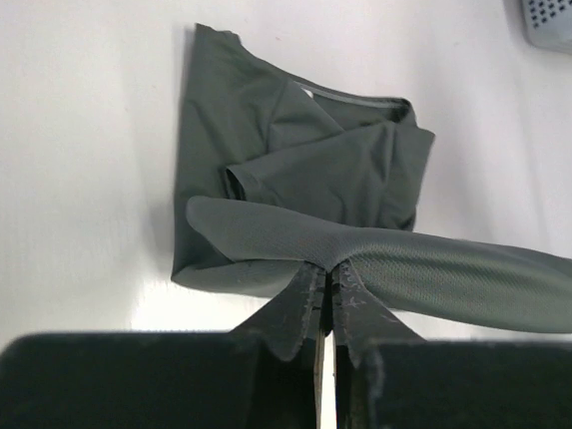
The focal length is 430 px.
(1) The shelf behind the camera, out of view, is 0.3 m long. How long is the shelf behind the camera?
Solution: 0.3 m
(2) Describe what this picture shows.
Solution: A dark grey-green garment lies partly folded on a white surface, with a dark gripper at the bottom of the view and part of a grey perforated object in the top right corner.
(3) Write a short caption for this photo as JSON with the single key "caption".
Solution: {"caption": "Gripper at a partly folded dark garment on a white table"}
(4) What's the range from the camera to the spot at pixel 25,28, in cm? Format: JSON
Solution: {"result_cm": 28.6}
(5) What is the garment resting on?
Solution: It is lying on a white surface.
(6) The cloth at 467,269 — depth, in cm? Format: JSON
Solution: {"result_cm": 17.0}
